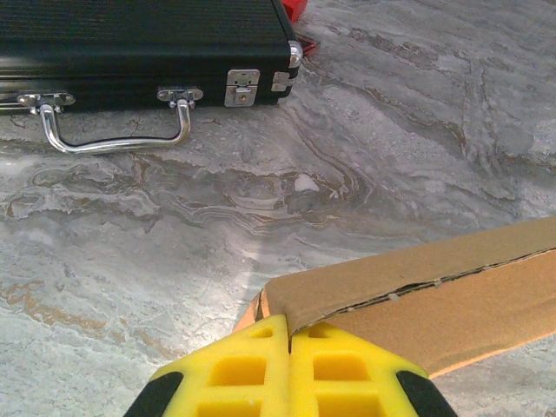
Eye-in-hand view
The real-world distance between the spot at pixel 473,182 and the box at 417,295 is approximately 289 millimetres.
The depth of the box at 417,295 is 107 millimetres.
Measured from the camera, the spot at pixel 473,182 is 346 millimetres away.
The spot at pixel 155,159 appears at a camera distance of 276 millimetres.
Seen from the camera, the spot at pixel 60,99 lies at a depth of 246 millimetres.
The depth offset of the spot at pixel 273,15 relative to the spot at pixel 78,281 is 67 millimetres.
In this image, the depth of the spot at pixel 281,324 is roughly 84 millimetres.
From where the picture was taken, the spot at pixel 430,170 is about 340 millimetres away.
